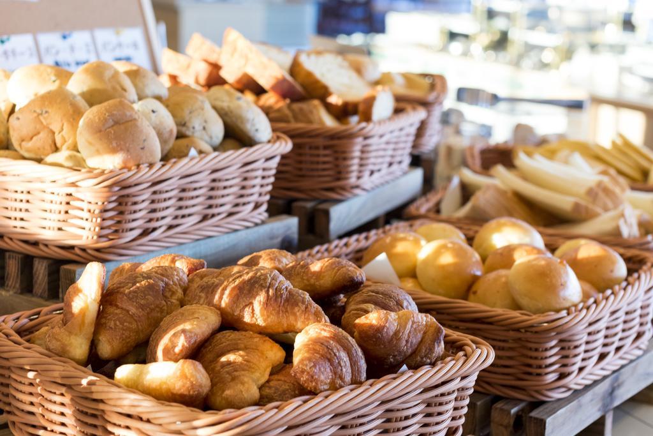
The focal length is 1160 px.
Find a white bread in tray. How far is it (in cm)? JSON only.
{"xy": [254, 68], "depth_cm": 177.2}
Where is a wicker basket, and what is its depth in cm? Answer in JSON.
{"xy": [345, 156], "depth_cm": 171.1}
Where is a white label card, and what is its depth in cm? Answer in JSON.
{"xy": [66, 48], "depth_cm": 175.2}
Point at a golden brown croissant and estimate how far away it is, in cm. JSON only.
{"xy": [257, 302], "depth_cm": 115.2}
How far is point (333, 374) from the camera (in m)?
1.113
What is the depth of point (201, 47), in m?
1.852
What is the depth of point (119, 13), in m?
1.844
